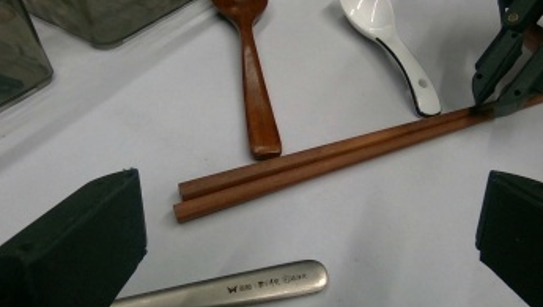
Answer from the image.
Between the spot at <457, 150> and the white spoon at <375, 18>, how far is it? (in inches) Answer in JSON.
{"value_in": 4.7}

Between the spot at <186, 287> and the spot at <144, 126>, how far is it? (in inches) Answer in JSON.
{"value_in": 3.4}

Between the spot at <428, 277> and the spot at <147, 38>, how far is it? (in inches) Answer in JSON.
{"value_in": 8.2}

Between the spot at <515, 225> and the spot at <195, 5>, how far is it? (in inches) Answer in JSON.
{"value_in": 9.7}

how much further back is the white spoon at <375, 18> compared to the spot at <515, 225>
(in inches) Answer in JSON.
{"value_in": 7.1}

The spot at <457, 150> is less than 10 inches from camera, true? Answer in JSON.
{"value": true}

